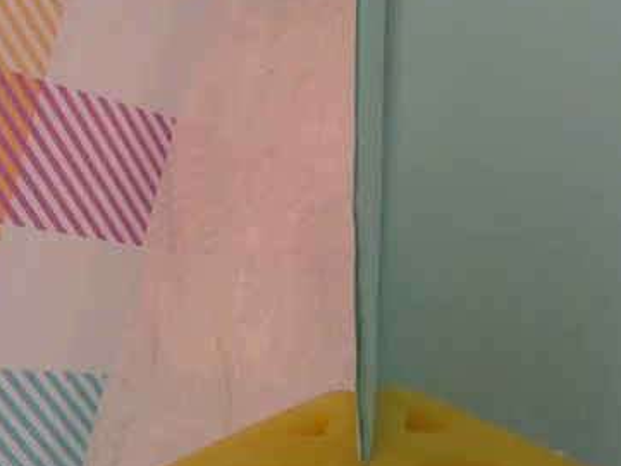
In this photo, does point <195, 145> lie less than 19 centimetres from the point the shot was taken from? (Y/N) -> N
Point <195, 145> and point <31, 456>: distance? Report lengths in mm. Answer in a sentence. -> The vector from point <195, 145> to point <31, 456> has a length of 223 millimetres.
